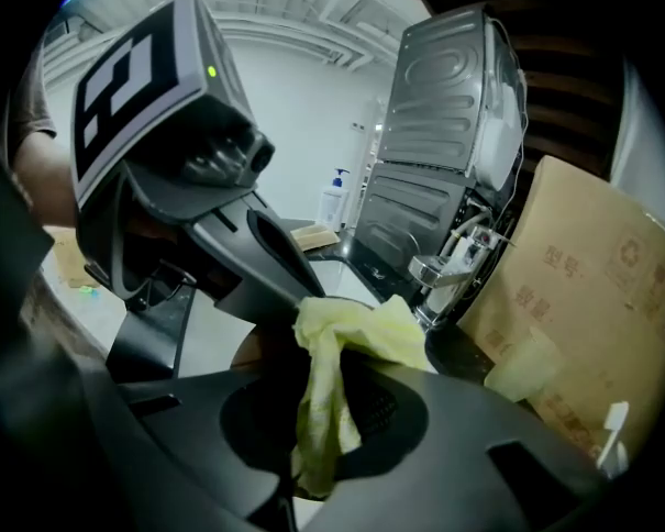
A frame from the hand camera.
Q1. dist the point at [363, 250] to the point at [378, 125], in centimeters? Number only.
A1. 246.6

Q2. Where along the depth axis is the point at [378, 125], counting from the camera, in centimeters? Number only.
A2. 189.3

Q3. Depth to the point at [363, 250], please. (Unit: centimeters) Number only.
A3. 46.3

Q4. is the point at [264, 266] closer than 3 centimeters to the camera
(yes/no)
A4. no

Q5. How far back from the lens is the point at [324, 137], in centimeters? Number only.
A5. 175.5

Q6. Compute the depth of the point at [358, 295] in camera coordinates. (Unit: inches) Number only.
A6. 12.2

